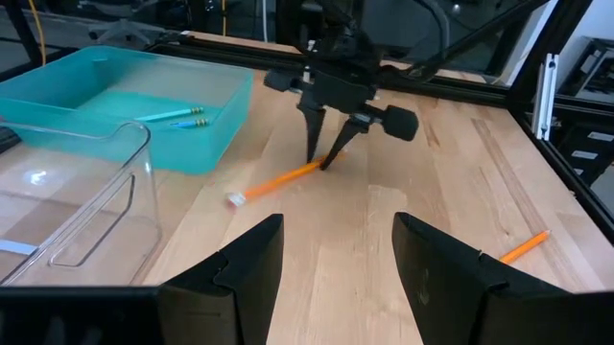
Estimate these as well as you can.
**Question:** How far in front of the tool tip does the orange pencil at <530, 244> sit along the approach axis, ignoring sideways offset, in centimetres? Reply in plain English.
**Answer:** Approx. 18.8 centimeters.

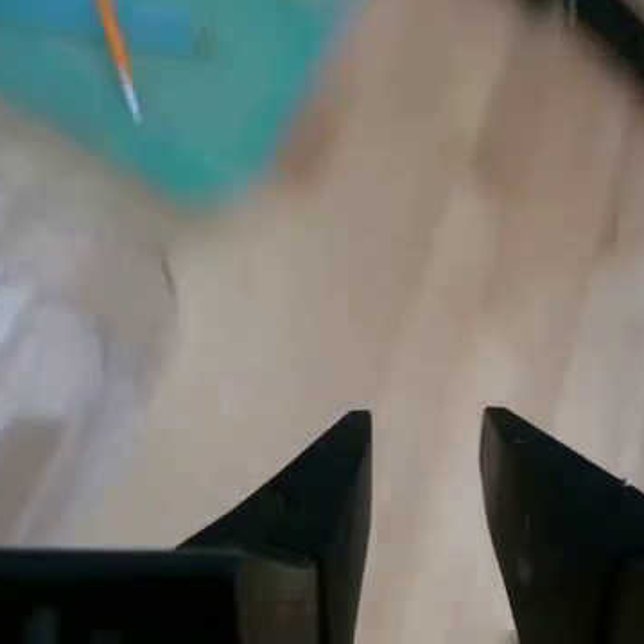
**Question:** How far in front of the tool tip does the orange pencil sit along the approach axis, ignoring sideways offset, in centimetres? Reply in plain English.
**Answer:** Approx. 23.6 centimeters.

